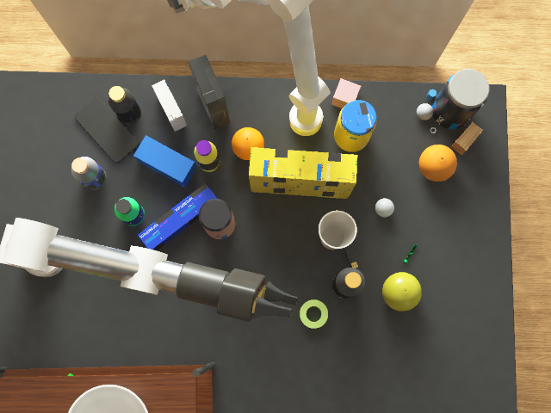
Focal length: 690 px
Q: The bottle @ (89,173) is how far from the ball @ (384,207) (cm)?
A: 61 cm.
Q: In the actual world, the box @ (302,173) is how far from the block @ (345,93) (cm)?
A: 25 cm.
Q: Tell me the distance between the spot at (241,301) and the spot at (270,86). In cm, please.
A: 58 cm.
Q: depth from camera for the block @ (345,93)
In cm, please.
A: 147 cm.
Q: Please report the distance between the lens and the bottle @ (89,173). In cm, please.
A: 139 cm.
